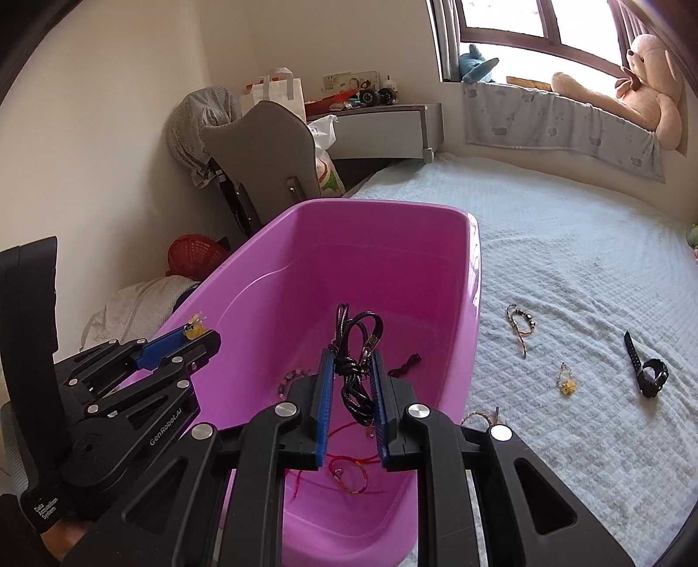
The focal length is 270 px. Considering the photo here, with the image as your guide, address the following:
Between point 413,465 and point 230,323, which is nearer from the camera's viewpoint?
point 413,465

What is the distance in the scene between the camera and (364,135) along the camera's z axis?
869 mm

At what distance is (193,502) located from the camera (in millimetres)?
38

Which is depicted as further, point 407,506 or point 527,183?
point 527,183

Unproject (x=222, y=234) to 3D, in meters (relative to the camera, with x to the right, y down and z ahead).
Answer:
(-0.684, -0.339, 1.297)

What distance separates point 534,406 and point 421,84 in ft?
4.379

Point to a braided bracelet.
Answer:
(521, 325)

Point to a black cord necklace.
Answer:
(356, 366)

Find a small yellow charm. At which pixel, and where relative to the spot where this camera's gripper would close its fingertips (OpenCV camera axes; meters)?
[566,379], offset (0.312, 0.082, 0.153)

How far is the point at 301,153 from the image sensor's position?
70.2cm

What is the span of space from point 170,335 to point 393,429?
0.544 feet

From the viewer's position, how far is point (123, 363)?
126 mm

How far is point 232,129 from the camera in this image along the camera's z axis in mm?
642

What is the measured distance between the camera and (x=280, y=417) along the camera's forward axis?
0.238 feet

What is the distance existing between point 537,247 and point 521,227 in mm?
97

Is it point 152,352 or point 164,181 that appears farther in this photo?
point 164,181

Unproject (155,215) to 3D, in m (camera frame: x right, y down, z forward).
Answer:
(-0.874, -0.371, 0.930)

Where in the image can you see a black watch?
[650,371]

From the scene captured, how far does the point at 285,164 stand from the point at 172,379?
787 mm

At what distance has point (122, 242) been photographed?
0.818m

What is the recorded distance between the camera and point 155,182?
0.879 m
